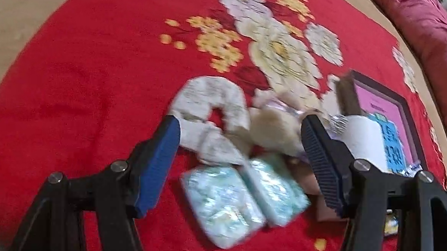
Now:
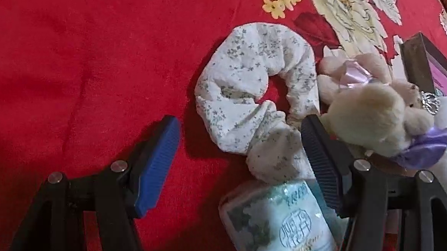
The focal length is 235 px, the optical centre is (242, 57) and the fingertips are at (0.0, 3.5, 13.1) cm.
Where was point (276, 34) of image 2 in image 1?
[215, 83]
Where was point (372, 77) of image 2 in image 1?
[289, 107]
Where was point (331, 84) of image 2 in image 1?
[257, 113]
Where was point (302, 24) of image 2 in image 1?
[241, 74]
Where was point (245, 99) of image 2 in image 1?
[195, 120]
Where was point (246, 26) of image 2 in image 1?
[197, 79]
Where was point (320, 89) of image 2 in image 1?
[250, 115]
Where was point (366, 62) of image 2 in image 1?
[283, 97]
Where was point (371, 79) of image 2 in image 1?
[287, 108]
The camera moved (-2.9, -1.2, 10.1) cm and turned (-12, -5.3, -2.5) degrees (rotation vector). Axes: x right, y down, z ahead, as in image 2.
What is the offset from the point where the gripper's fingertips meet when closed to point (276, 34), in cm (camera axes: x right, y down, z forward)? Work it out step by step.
Match in image 1: (215, 83)
Lens distortion: small
Without the rotation = (215, 83) rotated by (12, 5.3, 2.5) degrees = (237, 33)
Disparity in x = 237 - 276 = -39 px
Pixels from centre = 237 - 242 = -5 px
Depth = (focal length * move right - pixels from centre * move ahead) / disparity = (235 * (-2.9) - (-5) * 10.1) / (-39) = (-681.5 - (-50.5)) / (-39) = -631 / (-39) = 16.2 cm
Right of the camera = (x - centre x) * depth / focal length = (276 - 242) * 16.2 / 235 = 2.3 cm
Down from the camera = (y - centre y) * depth / focal length = (34 - 57) * 16.2 / 235 = -1.6 cm
Offset = (right, down, depth) - fingertips = (2.3, -1.6, 16.2) - (0.0, 3.5, 13.1) = (2.3, -5.1, 3.1) cm
Between the fingers? no
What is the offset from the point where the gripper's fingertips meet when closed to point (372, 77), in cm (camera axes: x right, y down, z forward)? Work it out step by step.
Match in image 1: (289, 107)
Lens distortion: too large to triangulate
Depth: about 17.5 cm
Right of the camera: about 11.0 cm
Down from the camera: about 1.6 cm
Offset = (right, down, depth) - fingertips = (11.0, 1.6, 17.5) - (0.0, 3.5, 13.1) = (11.0, -1.9, 4.4) cm
Between the fingers? no
